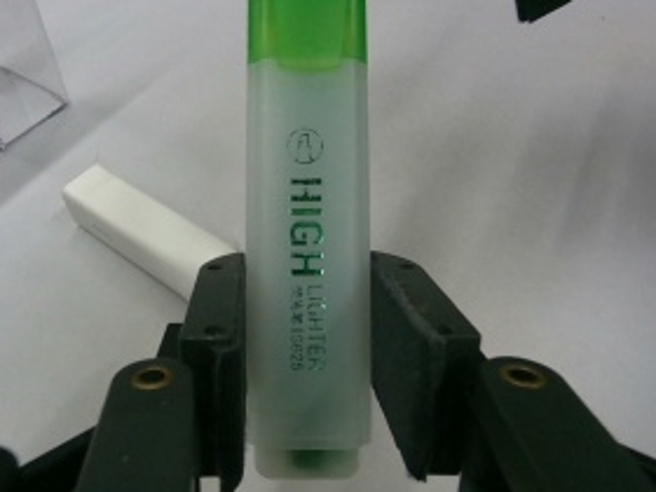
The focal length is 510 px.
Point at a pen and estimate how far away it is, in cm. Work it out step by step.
Location: (308, 97)
Opposite edges: (247, 228), (366, 228)
Span in the image = 366 - 247 = 119 px
Actual span ≈ 2.0 cm
Distance = focal length · actual span / span in the image = 510 · 2.0 / 119 = 8.6 cm
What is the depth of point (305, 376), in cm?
8.3
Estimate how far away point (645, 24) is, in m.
0.29
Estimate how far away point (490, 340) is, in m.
0.17
